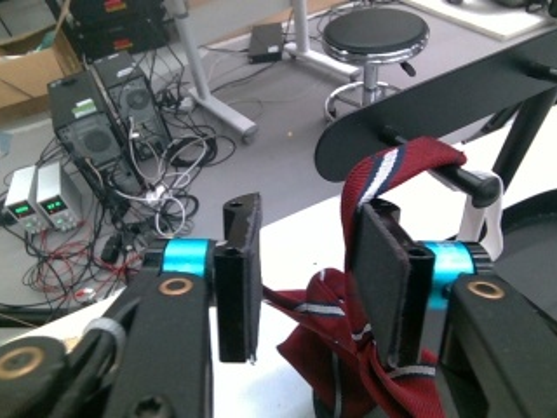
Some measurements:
- extra depth of pixel (x=180, y=279) over pixel (x=549, y=389): 2.2 cm
- extra depth of pixel (x=107, y=201) over pixel (x=441, y=307): 123.9 cm
- extra depth of pixel (x=434, y=63) over pixel (x=505, y=302): 174.0 cm
- measured distance pixel (x=434, y=63) to pixel (x=549, y=389): 202.4 cm
- pixel (x=107, y=201)–pixel (x=180, y=279) distance: 137.7 cm
- pixel (x=194, y=133)–pixel (x=441, y=307) distance: 167.3 cm
